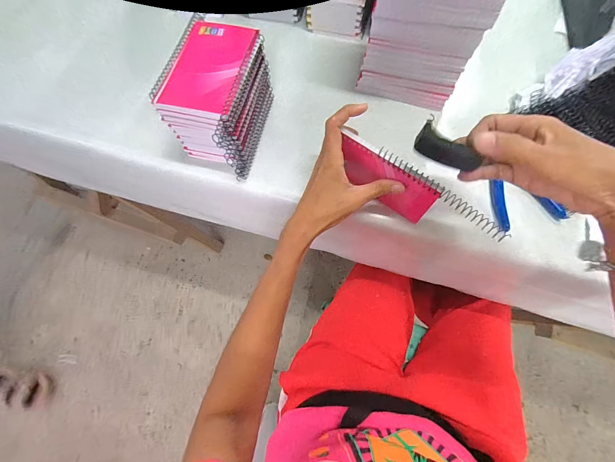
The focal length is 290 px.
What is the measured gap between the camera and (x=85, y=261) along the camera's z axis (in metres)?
1.10

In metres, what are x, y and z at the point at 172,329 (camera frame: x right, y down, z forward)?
(-0.492, 0.357, 1.047)

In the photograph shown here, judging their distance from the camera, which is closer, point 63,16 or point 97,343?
point 63,16

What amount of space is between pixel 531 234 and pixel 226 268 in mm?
980

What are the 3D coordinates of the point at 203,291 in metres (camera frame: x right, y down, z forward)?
(-0.397, 0.228, 1.097)

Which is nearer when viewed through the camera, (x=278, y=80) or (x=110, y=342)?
(x=278, y=80)

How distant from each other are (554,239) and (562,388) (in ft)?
3.06

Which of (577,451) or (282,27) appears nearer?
(282,27)

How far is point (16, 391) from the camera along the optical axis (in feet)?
2.93

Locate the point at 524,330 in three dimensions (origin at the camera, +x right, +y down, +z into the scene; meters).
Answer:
(0.778, 0.356, 1.029)

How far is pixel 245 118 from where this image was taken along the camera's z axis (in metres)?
0.35

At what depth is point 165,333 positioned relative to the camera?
3.417 feet

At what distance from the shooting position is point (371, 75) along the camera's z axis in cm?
41.7

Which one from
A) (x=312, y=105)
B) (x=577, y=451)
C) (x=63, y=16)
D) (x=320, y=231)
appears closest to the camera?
(x=320, y=231)

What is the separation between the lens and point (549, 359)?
972mm

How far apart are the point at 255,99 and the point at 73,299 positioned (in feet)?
3.74

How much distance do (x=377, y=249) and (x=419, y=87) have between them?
242 mm

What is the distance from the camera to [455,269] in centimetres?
45.4

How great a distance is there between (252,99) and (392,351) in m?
0.46

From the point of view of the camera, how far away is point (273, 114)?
42.3 cm

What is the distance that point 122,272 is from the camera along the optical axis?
108.9 cm

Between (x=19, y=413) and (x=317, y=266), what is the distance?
105.2 centimetres

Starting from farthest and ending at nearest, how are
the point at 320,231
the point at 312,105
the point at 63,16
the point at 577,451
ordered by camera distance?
the point at 577,451
the point at 63,16
the point at 312,105
the point at 320,231
